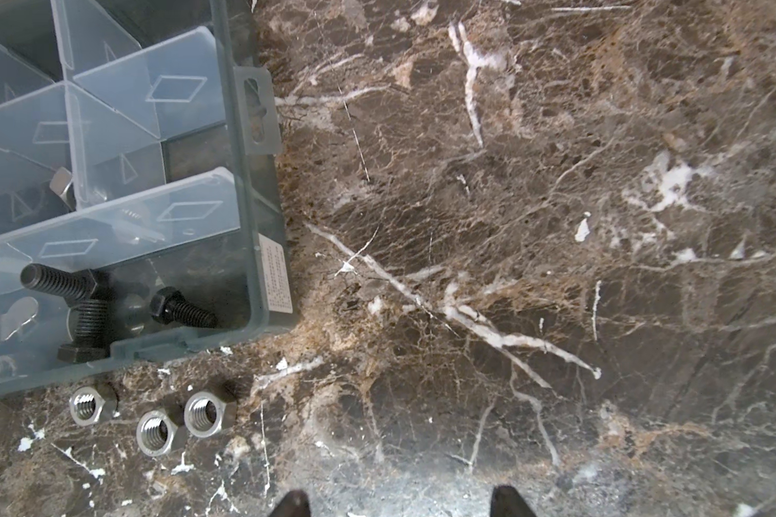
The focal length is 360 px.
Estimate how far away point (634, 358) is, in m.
0.172
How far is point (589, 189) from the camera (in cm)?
18.2
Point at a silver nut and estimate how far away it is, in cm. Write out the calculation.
Position in the image: (162, 438)
Endpoints: (139, 421), (179, 451)
Span in pixels = sqrt((179 - 139)^2 + (451 - 421)^2) = 50 px
Real span: about 2.7 cm
Distance from the camera = focal length * real span / span in pixels = 360 * 2.7 / 50 = 19.4 cm
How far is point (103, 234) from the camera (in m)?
0.180
